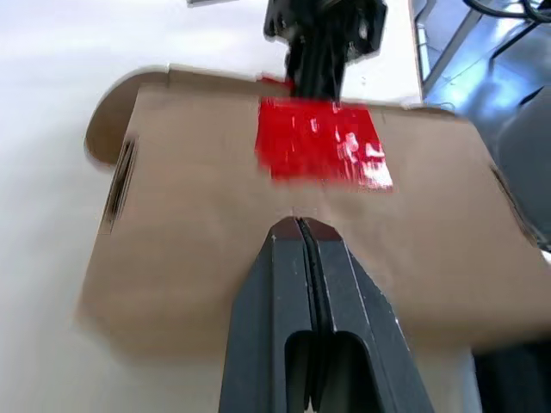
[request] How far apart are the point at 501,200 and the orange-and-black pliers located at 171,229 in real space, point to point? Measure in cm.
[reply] Can't see any orange-and-black pliers
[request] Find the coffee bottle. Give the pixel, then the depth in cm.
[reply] No coffee bottle in view
[request] What's the depth to the red tape? Measure in cm.
[reply] 13.8
[request] Distance of the point at 237,146 relative to the point at 303,206? Measure in cm.
[reply] 3.5
